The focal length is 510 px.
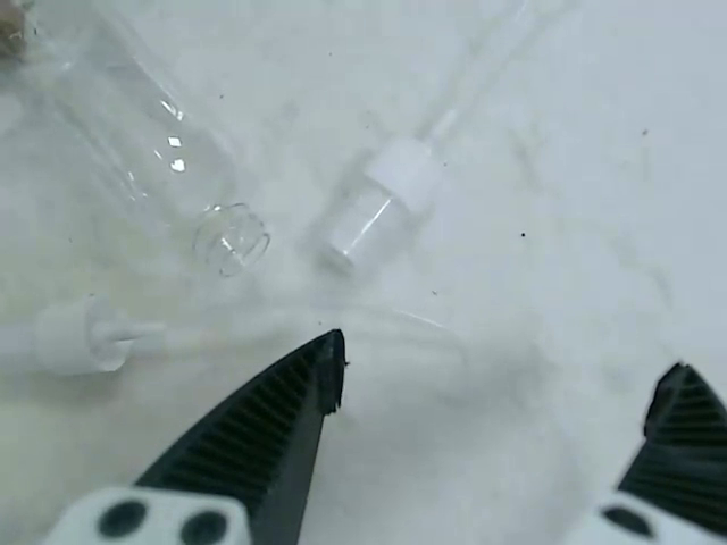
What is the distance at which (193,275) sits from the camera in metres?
0.17

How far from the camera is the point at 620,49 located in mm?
173

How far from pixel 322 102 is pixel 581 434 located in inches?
5.28

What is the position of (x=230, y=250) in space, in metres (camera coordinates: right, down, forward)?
(-0.047, -0.007, 0.169)

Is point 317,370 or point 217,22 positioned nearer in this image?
point 317,370

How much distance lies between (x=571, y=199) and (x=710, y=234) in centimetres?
4.2

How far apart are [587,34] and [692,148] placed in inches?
2.04

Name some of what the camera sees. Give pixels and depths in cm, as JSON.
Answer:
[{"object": "uncapped bottle", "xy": [126, 136], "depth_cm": 18.2}]

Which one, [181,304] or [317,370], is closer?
[317,370]

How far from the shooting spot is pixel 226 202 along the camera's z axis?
0.566 feet

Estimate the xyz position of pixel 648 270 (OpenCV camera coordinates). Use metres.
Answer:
(0.083, -0.001, 0.155)

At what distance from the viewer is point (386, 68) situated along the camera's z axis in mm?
179

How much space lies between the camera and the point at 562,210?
0.530ft

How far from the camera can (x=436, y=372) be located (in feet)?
0.50

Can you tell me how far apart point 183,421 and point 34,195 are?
0.318 ft

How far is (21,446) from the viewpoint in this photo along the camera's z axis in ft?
0.52

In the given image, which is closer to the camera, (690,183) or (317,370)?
(317,370)

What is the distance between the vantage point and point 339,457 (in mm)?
151
